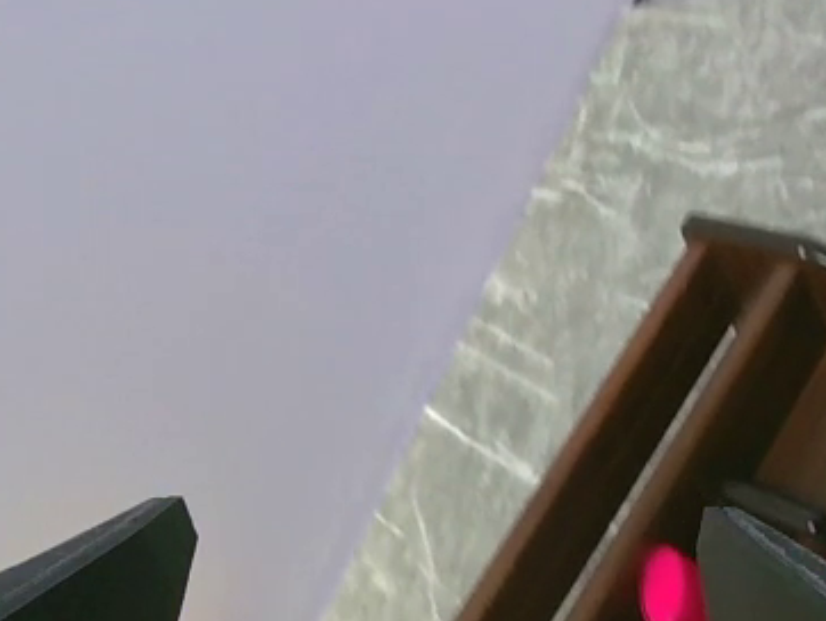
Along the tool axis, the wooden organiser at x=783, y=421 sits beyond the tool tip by eleven centimetres.
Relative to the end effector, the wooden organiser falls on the right.
